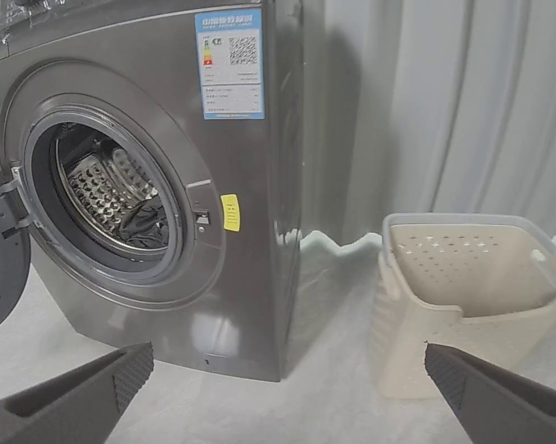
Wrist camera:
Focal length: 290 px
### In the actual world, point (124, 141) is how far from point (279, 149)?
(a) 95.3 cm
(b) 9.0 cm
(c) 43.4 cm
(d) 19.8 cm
(d)

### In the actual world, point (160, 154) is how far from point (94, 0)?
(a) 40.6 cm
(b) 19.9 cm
(b)

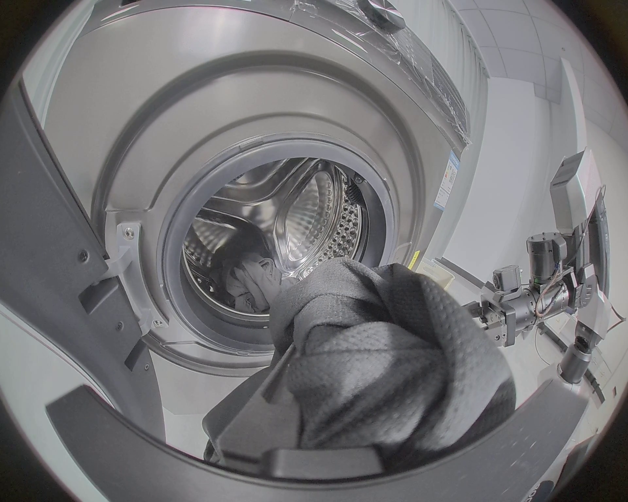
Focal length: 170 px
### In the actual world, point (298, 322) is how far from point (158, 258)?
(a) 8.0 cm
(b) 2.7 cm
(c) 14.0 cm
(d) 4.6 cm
(c)

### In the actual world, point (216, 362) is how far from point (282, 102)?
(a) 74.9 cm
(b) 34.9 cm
(b)

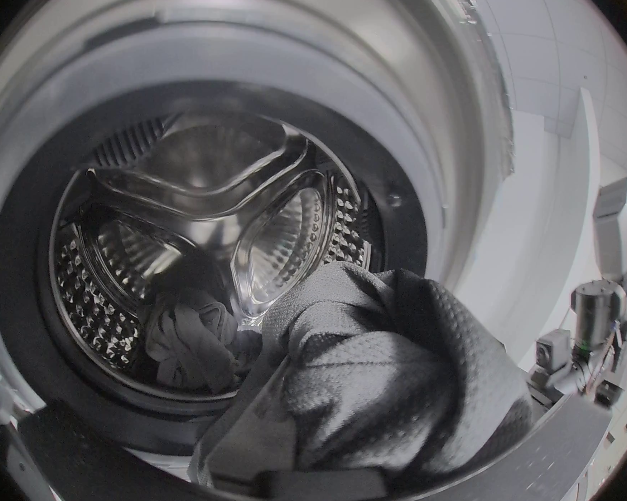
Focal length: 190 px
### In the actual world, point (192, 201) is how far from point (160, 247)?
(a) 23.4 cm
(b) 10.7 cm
(b)

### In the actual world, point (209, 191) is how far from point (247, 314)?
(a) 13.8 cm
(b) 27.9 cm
(b)

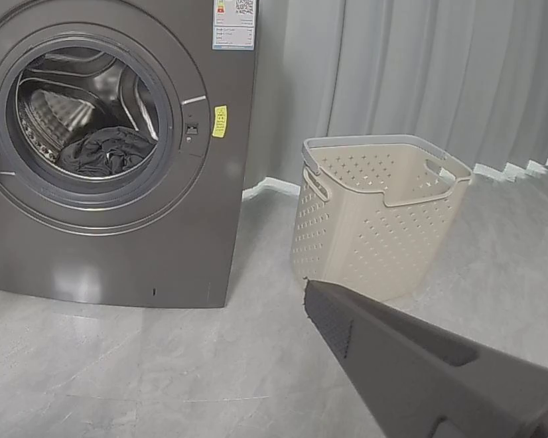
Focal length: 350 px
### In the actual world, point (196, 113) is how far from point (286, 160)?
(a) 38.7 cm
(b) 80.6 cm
(b)

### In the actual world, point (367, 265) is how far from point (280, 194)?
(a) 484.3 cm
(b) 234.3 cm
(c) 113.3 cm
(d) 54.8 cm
(d)

